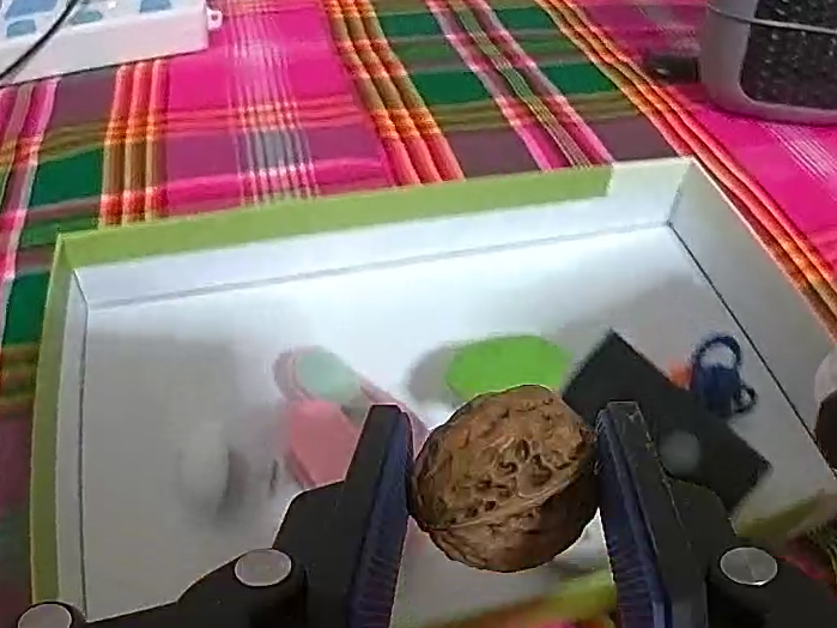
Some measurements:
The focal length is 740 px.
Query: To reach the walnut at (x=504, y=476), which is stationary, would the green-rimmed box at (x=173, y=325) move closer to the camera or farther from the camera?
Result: Closer.
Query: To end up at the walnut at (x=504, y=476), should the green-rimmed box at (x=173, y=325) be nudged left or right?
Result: Right.
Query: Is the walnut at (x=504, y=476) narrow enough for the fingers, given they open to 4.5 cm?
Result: Yes.
